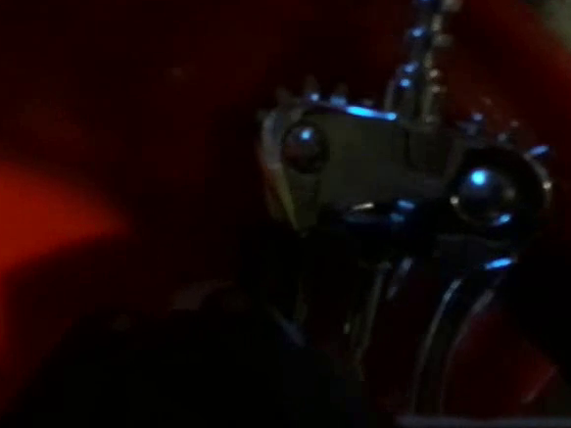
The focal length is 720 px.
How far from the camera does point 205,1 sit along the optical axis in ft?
0.496

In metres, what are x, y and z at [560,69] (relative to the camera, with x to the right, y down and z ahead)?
(0.057, -0.030, 0.151)

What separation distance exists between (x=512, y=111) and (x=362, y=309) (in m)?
0.055

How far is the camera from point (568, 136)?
0.517 ft

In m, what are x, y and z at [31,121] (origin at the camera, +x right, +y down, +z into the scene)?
(-0.058, -0.021, 0.161)

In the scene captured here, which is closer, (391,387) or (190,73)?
(190,73)

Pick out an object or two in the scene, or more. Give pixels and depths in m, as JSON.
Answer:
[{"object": "lid", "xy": [174, 68], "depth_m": 0.158}, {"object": "opener", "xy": [369, 161], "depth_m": 0.147}]

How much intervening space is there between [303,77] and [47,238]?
0.239 ft

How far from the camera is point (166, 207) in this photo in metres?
0.170

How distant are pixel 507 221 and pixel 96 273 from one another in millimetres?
97

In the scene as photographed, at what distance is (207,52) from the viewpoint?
156 millimetres

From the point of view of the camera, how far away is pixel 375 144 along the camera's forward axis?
0.146 metres

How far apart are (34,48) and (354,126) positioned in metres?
0.072

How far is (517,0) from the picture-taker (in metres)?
0.150

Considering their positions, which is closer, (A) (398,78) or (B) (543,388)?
(A) (398,78)

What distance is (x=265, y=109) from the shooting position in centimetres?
16.1

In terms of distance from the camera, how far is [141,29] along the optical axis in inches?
6.06
